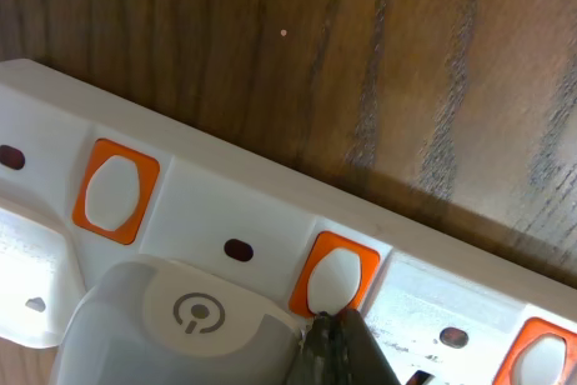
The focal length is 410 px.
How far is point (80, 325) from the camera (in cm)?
7.4
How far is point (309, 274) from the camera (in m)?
0.09
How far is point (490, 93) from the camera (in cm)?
9.0
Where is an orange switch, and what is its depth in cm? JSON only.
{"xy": [340, 269], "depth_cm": 9.3}
